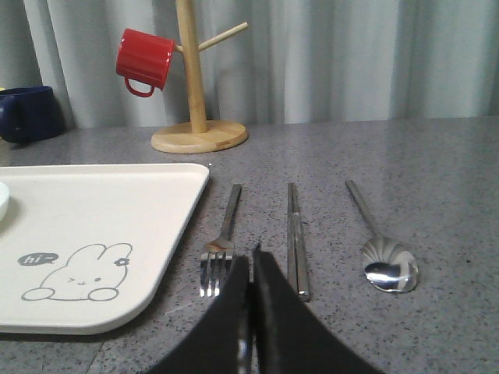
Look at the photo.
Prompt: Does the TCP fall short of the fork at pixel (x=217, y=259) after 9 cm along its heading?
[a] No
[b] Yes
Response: b

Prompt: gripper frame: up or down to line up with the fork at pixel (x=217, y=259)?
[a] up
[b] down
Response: b

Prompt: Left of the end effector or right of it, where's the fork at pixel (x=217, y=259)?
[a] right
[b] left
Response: b

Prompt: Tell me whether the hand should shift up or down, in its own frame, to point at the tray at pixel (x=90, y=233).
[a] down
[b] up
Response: a

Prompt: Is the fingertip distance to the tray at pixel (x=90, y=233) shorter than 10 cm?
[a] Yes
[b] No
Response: b

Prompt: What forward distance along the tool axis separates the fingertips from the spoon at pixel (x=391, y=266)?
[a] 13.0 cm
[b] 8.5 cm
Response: a

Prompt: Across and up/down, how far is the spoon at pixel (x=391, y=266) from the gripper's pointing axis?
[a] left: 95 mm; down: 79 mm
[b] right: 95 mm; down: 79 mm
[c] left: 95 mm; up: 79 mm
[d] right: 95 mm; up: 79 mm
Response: b

